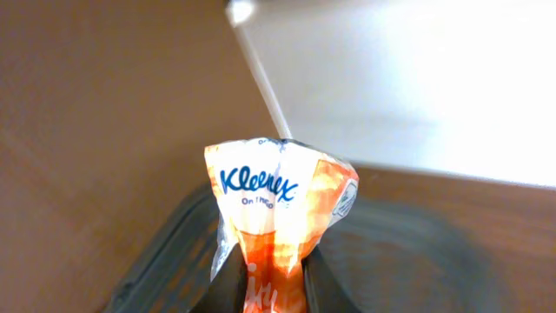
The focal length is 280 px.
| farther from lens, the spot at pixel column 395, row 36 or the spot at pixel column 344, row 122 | the spot at pixel column 344, row 122 |
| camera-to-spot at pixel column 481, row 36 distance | 41.3 centimetres |
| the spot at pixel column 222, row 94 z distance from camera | 54.5 centimetres |
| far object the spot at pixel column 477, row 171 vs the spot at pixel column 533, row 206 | the spot at pixel column 477, row 171 |
